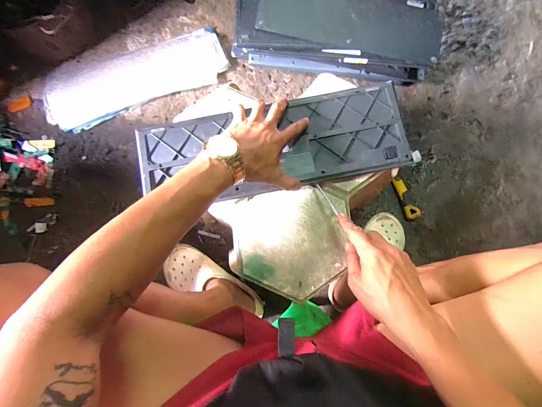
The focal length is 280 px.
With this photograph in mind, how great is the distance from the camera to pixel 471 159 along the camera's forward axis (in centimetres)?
76.3

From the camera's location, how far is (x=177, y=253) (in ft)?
2.205

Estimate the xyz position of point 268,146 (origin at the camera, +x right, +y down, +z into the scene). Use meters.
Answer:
(-0.003, -0.081, 0.404)

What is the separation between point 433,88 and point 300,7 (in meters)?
0.425

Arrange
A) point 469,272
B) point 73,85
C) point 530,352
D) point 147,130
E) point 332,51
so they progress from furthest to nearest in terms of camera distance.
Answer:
point 73,85
point 332,51
point 147,130
point 469,272
point 530,352

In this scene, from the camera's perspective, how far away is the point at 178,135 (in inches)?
19.00

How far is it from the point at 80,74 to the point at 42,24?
120mm

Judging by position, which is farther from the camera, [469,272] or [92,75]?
[92,75]

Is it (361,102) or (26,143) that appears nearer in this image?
(361,102)

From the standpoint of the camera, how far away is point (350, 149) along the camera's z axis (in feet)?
1.563

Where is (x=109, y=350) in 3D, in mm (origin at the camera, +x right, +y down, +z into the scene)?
(-193, 176, 341)

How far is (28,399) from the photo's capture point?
0.619 feet

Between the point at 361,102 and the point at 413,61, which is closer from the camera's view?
the point at 361,102

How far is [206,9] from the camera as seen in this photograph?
78.6 cm

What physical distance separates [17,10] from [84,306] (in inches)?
28.40

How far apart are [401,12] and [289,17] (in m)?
0.253

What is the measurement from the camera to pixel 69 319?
0.762ft

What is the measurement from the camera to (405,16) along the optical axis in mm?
642

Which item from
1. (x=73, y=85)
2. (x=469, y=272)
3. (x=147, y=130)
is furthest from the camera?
(x=73, y=85)

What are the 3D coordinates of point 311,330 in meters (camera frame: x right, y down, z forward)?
(0.081, 0.253, 0.567)

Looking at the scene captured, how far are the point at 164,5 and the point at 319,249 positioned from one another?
0.783 metres

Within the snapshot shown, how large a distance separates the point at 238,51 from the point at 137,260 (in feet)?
2.094

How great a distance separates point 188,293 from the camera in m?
0.510
